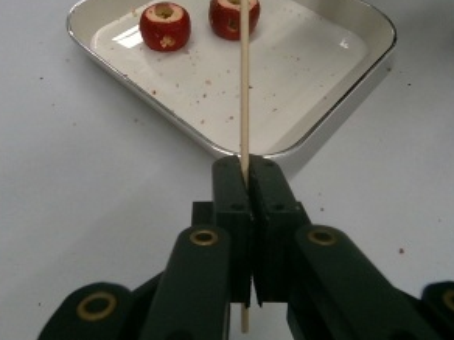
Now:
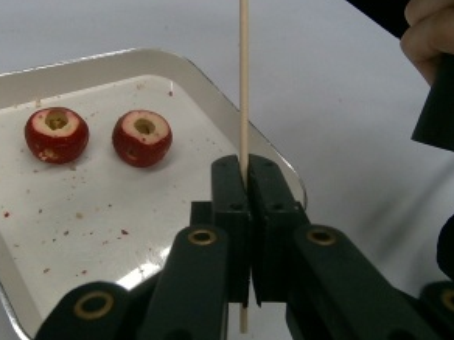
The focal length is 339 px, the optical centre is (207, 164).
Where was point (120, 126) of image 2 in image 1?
[217, 3]
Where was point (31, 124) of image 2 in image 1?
[146, 17]
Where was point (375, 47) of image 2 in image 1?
out of view
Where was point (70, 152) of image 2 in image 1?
[183, 36]
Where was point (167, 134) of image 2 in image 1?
[256, 2]
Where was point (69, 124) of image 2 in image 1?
[175, 12]
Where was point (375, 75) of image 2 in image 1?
out of view
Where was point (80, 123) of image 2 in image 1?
[183, 10]
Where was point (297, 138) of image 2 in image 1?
out of view
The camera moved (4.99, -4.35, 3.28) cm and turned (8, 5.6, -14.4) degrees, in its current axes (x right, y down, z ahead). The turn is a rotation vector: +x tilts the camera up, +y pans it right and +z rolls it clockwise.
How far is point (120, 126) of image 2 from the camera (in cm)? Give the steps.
Match in image 1: (217, 3)
Lens distortion: small
Corrected for the turn = (217, 3) rotated by (-8, -5.6, 14.4) degrees = (216, 61)
Parallax in x = 216 - 120 = 96 px
Pixels from centre = 216 - 207 = 9 px
Depth = (focal length × move right - pixels from centre × move ahead) / parallax = (339 × 4.99 - 9 × 3.28) / 96 = (1691.61 - 29.52) / 96 = 1662.09 / 96 = 17.3 cm
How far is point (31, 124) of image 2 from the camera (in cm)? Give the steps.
Match in image 1: (146, 17)
Lens distortion: small
Corrected for the turn = (146, 17) rotated by (-8, -5.6, 14.4) degrees = (147, 54)
Parallax in x = 147 - 31 = 116 px
Pixels from centre = 147 - 207 = -60 px
Depth = (focal length × move right - pixels from centre × move ahead) / parallax = (339 × 4.99 - (-60) × 3.28) / 116 = (1691.61 - (-196.8)) / 116 = 1888.41 / 116 = 16.3 cm
